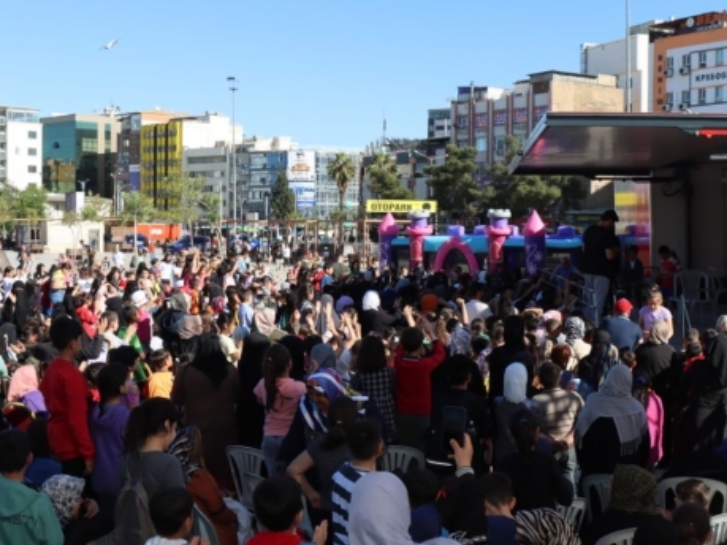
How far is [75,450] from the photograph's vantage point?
240 inches

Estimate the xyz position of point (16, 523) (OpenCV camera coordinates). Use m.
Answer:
(-1.41, 1.02, 4.27)

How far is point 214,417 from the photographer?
727cm

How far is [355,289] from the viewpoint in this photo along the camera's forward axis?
1745 cm

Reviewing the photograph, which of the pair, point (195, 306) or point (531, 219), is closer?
point (195, 306)

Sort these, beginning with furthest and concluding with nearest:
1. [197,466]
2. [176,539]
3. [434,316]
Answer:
1. [434,316]
2. [197,466]
3. [176,539]

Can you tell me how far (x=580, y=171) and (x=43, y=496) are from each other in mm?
15831

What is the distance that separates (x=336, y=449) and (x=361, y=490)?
211 cm

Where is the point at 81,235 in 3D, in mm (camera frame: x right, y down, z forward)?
(-21154, -2790, 79104)

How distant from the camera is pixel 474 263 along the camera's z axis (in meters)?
25.8

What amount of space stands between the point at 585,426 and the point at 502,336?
246 centimetres

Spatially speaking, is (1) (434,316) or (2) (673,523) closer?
(2) (673,523)

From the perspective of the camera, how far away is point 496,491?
437 cm

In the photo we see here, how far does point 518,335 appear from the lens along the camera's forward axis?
8364 mm

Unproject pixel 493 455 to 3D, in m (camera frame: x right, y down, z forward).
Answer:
(0.88, 1.24, 7.13)

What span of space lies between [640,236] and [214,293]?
29.1ft

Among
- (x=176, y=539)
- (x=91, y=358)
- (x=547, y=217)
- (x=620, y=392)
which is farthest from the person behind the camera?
(x=547, y=217)

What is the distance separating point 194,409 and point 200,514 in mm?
2282

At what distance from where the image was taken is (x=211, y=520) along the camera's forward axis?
5313mm

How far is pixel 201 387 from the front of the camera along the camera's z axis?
726cm

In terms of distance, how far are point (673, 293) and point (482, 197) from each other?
6245cm

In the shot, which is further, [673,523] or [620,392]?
[620,392]

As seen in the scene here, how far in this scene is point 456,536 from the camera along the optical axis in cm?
428
